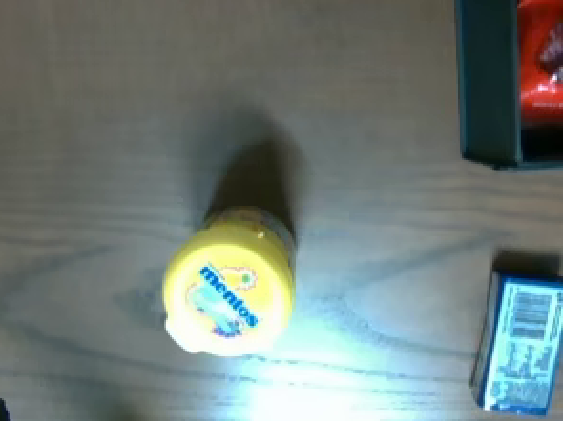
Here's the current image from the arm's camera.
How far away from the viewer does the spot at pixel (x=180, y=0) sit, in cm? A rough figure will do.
The spot at pixel (x=180, y=0) sits about 33cm away.
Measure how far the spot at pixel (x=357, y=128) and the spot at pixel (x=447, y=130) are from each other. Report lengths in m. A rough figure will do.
I'd say 0.05m.
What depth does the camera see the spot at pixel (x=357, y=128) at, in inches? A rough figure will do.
Estimated at 13in.
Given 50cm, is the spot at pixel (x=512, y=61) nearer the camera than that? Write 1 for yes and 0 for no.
1
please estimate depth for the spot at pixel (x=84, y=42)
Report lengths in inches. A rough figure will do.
Around 13in.
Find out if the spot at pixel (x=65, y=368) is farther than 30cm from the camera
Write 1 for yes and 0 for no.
1
